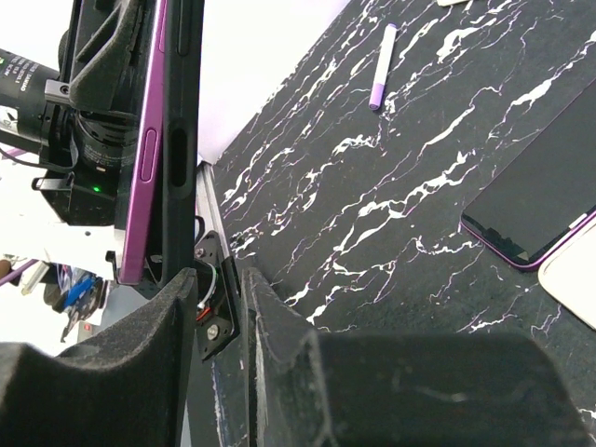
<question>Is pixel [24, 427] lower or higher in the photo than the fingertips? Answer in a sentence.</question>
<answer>In the photo, pixel [24, 427] appears lower than the fingertips.</answer>
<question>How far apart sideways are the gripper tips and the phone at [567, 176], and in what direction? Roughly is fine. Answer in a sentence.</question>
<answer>The lateral move that lines the hand up with the phone at [567, 176] is 23 centimeters right.</answer>
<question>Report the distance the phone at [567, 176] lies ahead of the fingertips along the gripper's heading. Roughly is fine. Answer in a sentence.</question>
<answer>Moving straight along its axis, the tool tip reaches the level of the phone at [567, 176] after 11 centimeters.</answer>
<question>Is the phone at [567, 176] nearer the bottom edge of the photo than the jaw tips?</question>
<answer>No.</answer>
